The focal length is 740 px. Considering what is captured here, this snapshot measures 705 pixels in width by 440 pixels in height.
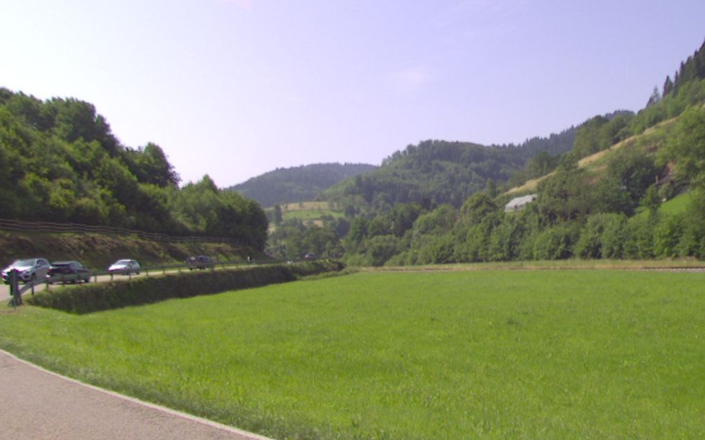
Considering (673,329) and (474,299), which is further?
(474,299)

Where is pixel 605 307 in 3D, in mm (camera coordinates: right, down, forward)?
(11656, 3883, 32605)

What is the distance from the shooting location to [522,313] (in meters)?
33.1

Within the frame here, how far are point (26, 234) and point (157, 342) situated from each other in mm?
50552

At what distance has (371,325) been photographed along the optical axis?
32652 mm

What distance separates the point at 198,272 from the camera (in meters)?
81.2

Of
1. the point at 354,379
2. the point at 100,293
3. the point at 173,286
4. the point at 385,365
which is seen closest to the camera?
the point at 354,379

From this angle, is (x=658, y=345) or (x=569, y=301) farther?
(x=569, y=301)

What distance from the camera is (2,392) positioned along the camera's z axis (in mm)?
9914

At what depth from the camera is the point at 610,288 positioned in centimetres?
4500

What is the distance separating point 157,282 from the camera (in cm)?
7049

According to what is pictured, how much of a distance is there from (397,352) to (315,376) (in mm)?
6573

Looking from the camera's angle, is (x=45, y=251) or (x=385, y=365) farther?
(x=45, y=251)

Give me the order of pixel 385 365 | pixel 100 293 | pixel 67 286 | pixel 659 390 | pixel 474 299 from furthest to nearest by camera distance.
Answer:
pixel 100 293 > pixel 67 286 > pixel 474 299 > pixel 385 365 > pixel 659 390

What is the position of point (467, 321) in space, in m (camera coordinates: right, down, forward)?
(5.00, 4.24, 31.39)

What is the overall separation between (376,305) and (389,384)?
29.8 meters

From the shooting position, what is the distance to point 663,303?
3220cm

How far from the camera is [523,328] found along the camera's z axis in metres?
26.8

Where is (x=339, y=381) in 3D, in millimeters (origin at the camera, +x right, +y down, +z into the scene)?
(-250, 3550, 16746)

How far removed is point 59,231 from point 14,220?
7501 millimetres

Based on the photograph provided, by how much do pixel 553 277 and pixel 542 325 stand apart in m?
34.1

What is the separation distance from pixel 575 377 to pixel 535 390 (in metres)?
1.43

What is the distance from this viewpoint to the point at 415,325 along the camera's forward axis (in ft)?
105
